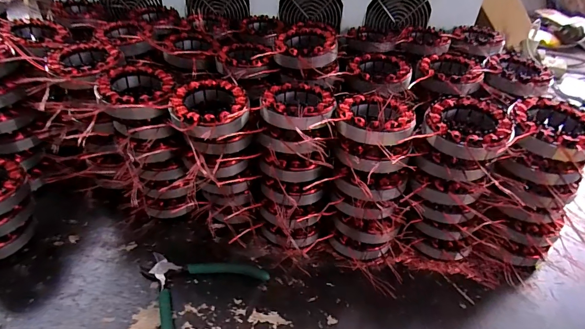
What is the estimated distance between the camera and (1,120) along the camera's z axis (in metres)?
0.442

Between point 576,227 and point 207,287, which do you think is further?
point 576,227

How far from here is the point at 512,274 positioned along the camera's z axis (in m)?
0.430

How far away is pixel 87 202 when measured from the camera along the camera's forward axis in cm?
48.7

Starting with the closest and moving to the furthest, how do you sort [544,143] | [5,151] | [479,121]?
[544,143], [479,121], [5,151]

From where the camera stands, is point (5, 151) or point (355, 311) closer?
point (355, 311)

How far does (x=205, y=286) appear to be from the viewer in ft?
1.335

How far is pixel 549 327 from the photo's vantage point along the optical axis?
1.267ft

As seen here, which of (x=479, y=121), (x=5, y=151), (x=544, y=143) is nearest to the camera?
(x=544, y=143)

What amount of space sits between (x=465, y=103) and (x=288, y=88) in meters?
0.208

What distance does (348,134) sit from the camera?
37.9 cm

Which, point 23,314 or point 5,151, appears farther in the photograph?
point 5,151

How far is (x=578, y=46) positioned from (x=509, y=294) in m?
1.026

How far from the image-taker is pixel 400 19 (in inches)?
24.67

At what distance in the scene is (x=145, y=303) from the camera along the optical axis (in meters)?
0.387

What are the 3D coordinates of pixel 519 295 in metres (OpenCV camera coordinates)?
(0.274, 0.158, 0.416)

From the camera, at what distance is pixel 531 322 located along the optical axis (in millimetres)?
390

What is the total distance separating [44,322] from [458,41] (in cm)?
70.5

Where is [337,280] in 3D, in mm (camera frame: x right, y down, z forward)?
(56, 143, 426)

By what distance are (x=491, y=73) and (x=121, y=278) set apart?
1.776 feet

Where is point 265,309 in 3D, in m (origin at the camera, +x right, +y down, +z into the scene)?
(-0.030, 0.164, 0.389)

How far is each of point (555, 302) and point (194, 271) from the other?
432 millimetres

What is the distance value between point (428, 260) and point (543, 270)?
0.478 ft
